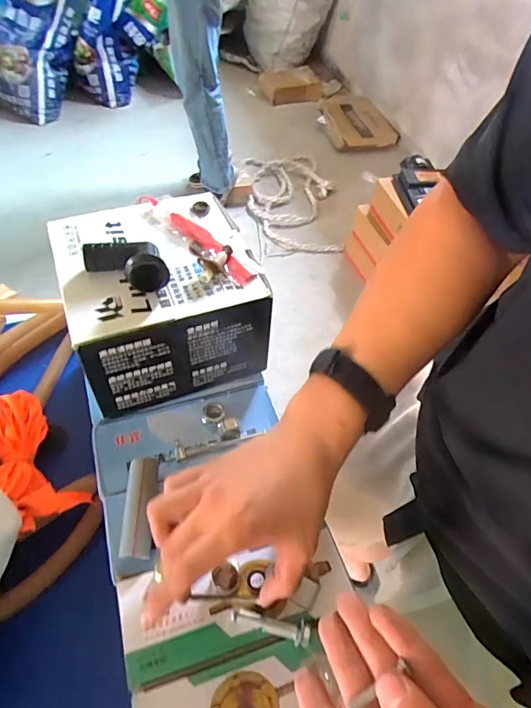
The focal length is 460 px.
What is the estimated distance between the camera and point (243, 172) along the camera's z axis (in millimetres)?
2208

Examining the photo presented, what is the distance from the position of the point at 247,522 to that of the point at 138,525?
0.427 ft

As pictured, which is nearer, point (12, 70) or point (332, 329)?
point (332, 329)

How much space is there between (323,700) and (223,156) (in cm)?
217.1

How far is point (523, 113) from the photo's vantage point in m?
0.276

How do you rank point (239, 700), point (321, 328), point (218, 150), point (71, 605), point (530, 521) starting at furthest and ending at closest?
point (218, 150) > point (321, 328) > point (71, 605) > point (239, 700) > point (530, 521)

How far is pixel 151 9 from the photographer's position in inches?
92.57

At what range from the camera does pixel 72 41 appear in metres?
2.313

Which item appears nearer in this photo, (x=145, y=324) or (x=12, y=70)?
(x=145, y=324)

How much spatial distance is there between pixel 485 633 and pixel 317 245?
1.897 m

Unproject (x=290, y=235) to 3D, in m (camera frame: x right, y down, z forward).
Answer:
(0.115, -0.550, 2.138)

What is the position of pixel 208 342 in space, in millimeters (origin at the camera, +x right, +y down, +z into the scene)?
(-53, -11, 430)

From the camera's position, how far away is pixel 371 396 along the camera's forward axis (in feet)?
1.156

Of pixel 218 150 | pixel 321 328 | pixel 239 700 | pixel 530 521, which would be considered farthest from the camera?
pixel 218 150

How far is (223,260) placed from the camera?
433mm

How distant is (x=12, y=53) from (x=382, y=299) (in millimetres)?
2669

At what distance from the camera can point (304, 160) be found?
2.622 metres

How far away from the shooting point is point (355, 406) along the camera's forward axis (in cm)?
32.9

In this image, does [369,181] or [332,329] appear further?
[369,181]

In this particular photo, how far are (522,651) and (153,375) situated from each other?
1.223 feet

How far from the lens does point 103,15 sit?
2.246 meters

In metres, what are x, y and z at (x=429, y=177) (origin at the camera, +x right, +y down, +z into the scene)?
(0.623, -0.670, 1.747)

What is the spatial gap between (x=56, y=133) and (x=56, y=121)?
0.124 meters
